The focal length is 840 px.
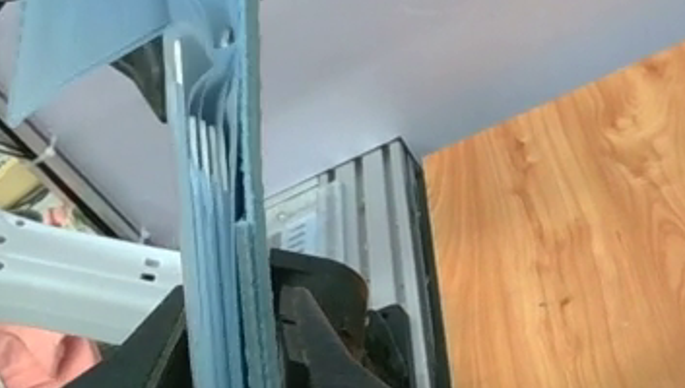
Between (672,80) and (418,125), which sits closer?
(672,80)

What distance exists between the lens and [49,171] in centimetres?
78.9

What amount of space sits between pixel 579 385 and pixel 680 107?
9.54 inches

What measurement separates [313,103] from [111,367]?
0.679 m

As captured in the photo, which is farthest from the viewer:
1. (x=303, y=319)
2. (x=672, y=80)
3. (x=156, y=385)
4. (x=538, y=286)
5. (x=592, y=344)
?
(x=672, y=80)

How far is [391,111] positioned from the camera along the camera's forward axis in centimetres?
78.1

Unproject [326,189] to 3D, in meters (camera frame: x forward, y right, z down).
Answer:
(0.803, -0.016, -0.005)

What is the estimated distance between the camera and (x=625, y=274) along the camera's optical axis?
0.563 metres

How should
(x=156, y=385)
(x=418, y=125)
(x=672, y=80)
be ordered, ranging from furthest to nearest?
(x=418, y=125) → (x=672, y=80) → (x=156, y=385)

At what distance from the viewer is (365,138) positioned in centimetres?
80.1

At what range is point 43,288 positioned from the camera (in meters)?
0.467

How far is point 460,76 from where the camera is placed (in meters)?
0.756

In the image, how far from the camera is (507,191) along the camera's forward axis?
0.677 m

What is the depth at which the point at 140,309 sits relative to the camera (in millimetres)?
478

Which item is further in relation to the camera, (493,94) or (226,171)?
(493,94)

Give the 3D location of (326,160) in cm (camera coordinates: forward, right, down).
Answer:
(81.7, -1.7, -3.3)

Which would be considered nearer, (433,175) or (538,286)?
(538,286)

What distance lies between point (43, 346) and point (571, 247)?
458 millimetres

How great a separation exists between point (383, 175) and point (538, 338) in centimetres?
25.9

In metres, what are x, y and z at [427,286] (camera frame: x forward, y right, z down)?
(0.664, 0.066, 0.073)

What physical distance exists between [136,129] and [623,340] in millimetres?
473

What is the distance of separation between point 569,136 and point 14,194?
521mm

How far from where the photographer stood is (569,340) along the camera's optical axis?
21.63 inches
